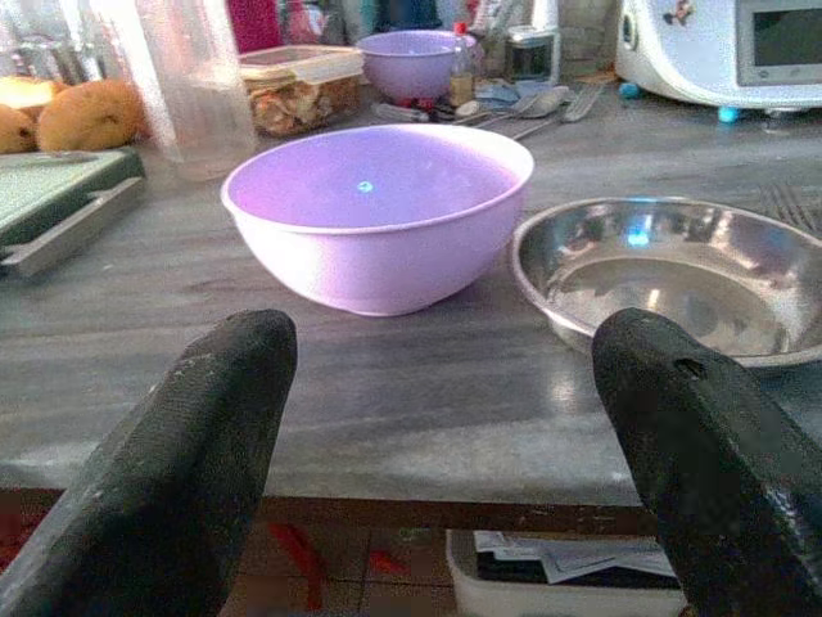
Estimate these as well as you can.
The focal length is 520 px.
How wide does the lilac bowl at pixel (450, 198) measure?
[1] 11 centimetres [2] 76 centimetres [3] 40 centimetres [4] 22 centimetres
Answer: 1
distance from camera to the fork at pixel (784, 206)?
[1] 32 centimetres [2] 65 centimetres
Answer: 1
